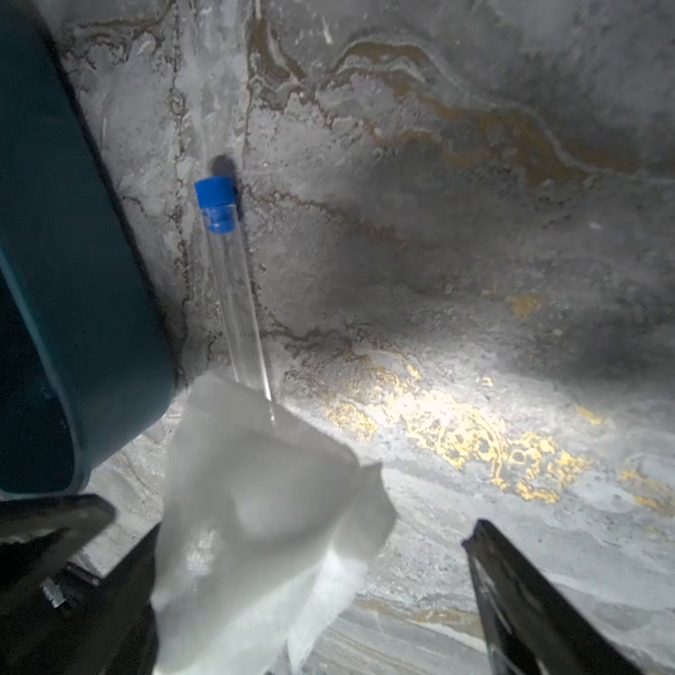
If something struck the test tube at (216,195) on its right as seen in the photo, would the test tube at (216,195) move toward the edge or the middle of the frame?
(1) the middle
(2) the edge
=> (2) the edge
If the gripper's shell got scuffed by the test tube at (216,195), which side, right or left in the camera's view, would the scuff most likely be on?
(1) right
(2) left
=> (2) left
